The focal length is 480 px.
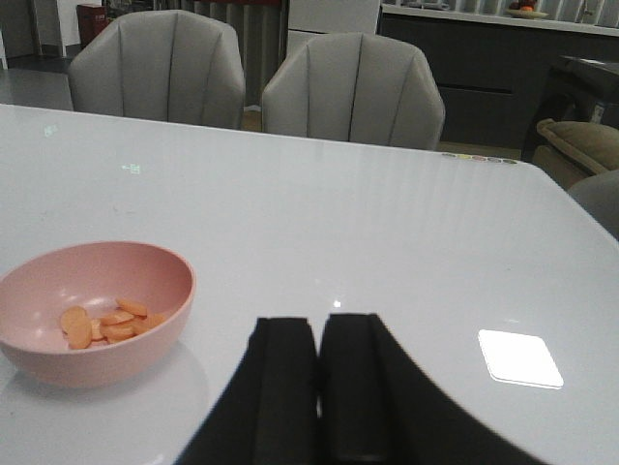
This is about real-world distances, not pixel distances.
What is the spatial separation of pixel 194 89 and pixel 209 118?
98mm

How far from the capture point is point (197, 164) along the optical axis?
2.408 feet

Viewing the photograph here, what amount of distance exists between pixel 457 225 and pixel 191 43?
1.03 meters

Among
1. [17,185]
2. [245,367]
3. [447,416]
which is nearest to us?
[447,416]

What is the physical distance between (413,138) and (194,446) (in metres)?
1.23

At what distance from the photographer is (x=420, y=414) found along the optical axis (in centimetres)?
8.0

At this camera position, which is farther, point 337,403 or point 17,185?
point 17,185

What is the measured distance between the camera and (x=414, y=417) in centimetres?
7.9

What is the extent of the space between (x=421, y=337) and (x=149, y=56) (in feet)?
4.05

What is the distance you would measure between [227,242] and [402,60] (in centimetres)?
94.0

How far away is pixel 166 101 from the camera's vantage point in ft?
4.59

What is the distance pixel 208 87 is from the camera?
1.33 metres

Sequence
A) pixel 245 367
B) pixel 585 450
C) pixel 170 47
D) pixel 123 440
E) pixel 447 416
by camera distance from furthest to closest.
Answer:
pixel 170 47
pixel 585 450
pixel 123 440
pixel 245 367
pixel 447 416

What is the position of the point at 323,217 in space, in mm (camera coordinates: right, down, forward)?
(21, -5, 605)

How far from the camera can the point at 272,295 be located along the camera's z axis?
0.44 meters

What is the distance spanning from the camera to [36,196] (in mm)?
586

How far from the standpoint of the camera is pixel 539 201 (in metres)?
0.72

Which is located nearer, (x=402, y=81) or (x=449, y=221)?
(x=449, y=221)

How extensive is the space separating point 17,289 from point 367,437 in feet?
1.11

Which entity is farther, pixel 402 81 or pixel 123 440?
pixel 402 81

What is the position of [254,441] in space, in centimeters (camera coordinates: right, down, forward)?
(-0.8, 3.6, 7.8)

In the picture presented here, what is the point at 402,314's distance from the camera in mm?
437

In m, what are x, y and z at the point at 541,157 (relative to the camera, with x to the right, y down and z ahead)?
(0.781, -0.213, 1.599)
